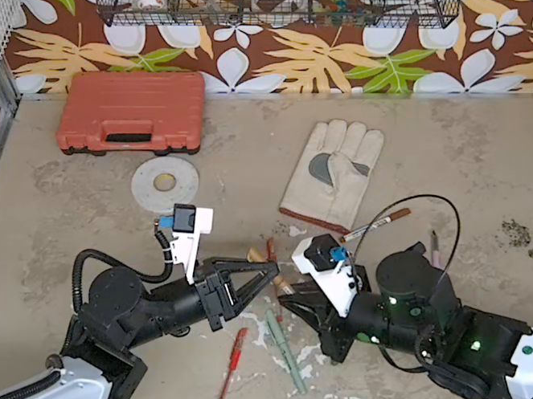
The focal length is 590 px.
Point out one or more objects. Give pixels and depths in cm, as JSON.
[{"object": "red gel pen", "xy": [242, 335], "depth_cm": 90.6}, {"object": "red plastic tool case", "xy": [145, 112], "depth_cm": 116.3}, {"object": "white tape roll in basket", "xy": [278, 0], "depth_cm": 110.3}]
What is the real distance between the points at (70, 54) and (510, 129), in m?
0.901
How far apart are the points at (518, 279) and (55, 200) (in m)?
0.815
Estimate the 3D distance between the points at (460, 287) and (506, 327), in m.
0.389
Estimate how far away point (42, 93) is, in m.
1.259
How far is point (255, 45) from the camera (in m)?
1.166
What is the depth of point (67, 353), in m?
0.645
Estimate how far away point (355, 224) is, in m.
1.028
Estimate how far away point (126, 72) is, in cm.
120.2
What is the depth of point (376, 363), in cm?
88.2
